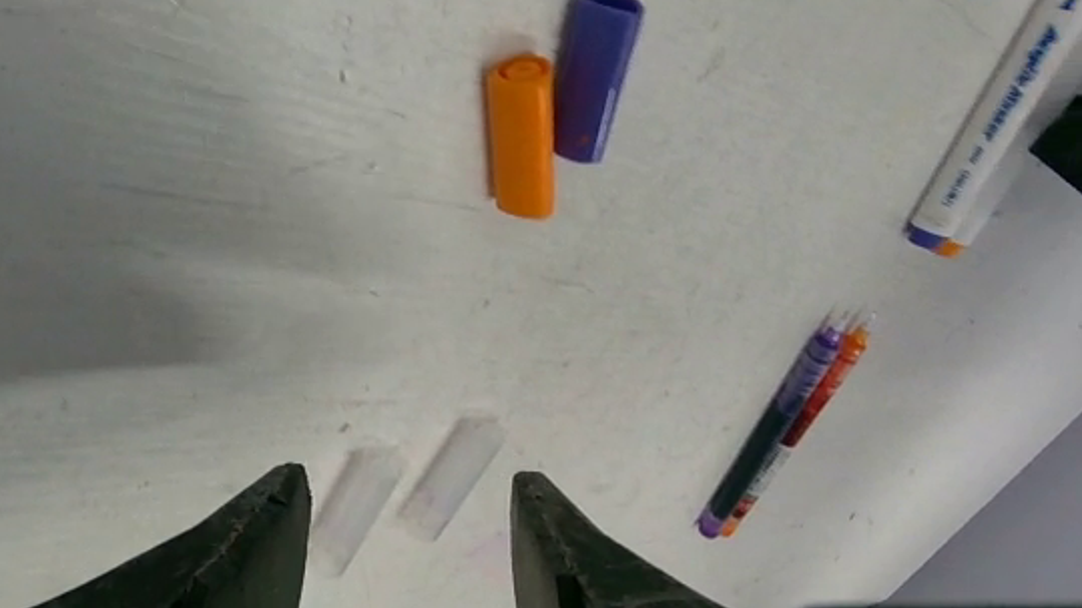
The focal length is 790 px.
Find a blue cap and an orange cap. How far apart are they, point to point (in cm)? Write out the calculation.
Blue cap: at (603, 21), depth ≈ 14.3 cm
Orange cap: at (518, 85), depth ≈ 14.3 cm
Gap in the image plane ≈ 1.9 cm
Depth gap = 14.3 - 14.3 = 0.0 cm
Straight-line distance = √(gap in the image plane² + depth gap²) = √(1.9² + 0.0²) = 1.9 cm
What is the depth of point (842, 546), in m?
0.52
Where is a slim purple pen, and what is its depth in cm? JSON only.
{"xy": [818, 356], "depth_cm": 28.9}
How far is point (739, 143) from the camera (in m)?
0.20
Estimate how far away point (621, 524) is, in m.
0.32
